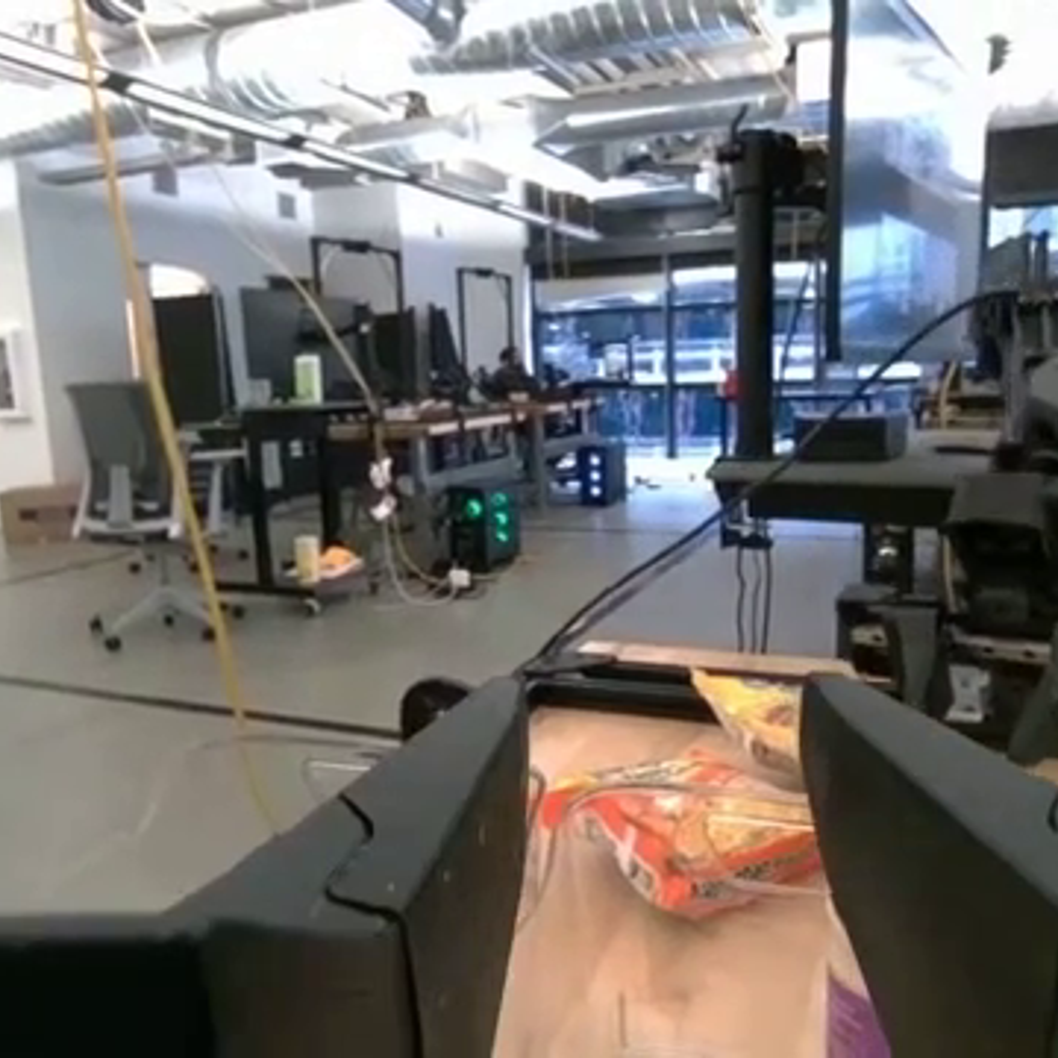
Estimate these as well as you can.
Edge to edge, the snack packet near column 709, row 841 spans 10.9 cm.
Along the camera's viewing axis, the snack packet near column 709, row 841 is 46.5 cm out.
